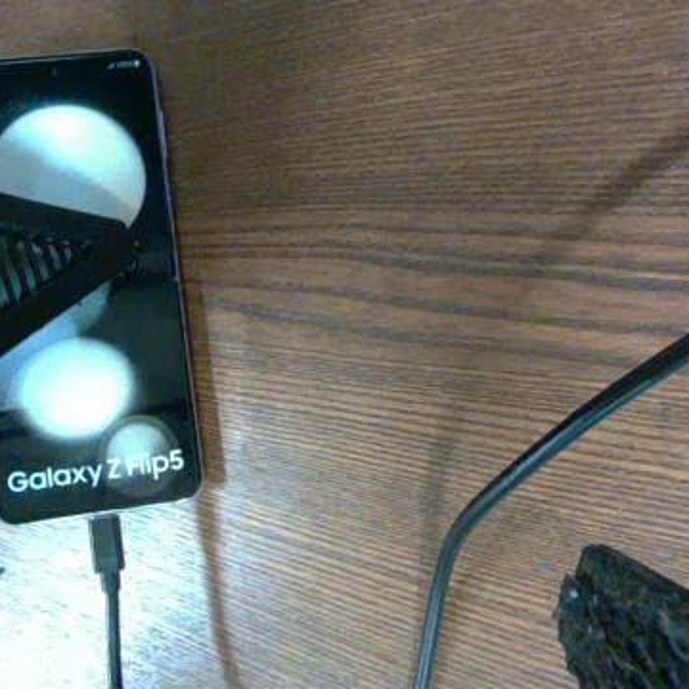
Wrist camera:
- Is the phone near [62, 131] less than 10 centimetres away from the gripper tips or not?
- No
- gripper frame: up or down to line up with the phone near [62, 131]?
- Up
